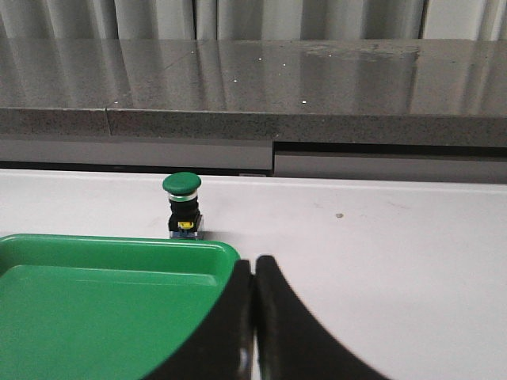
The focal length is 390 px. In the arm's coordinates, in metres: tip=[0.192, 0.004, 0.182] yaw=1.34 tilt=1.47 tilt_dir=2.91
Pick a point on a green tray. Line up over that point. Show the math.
Green tray: pixel (96, 308)
Going straight down, the gripper lands: below the picture
Offset right in the picture ≈ -0.141 m
Offset up in the picture ≈ 0.167 m
Picture right, in the arm's axes = (cos(yaw), sin(yaw)) = (cos(1.34), sin(1.34)) = (0.229, 0.973)
Picture up, in the arm's axes = (-sin(yaw), cos(yaw)) = (-0.973, 0.229)
Move = offset right × picture right + offset up × picture up = -0.141 × (0.229, 0.973) + 0.167 × (-0.973, 0.229) = (-0.195, -0.099) m
Goal = tip + move = (0.192, 0.004) + (-0.195, -0.099) = (-0.003, -0.095) m
Length of the move = √((-0.195)² + (-0.099)²) = 0.219 m
Lined up already (within 0.02 m)? 0.219 ≥ 0.02, so no
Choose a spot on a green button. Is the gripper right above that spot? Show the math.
Green button: pixel (184, 182)
Going straight down, the gripper lands: below the picture
Offset right in the picture ≈ -0.073 m
Offset up in the picture ≈ 0.256 m
Picture right, in the arm's axes = (cos(yaw), sin(yaw)) = (cos(1.34), sin(1.34)) = (0.229, 0.973)
Picture up, in the arm's axes = (-sin(yaw), cos(yaw)) = (-0.973, 0.229)
Move = offset right × picture right + offset up × picture up = -0.073 × (0.229, 0.973) + 0.256 × (-0.973, 0.229) = (-0.266, -0.012) m
Goal = tip + move = (0.192, 0.004) + (-0.266, -0.012) = (-0.074, -0.008) m
Length of the move = √((-0.266)² + (-0.012)²) = 0.266 m
Lined up (within 0.02 m)? 0.266 ≥ 0.02, so no
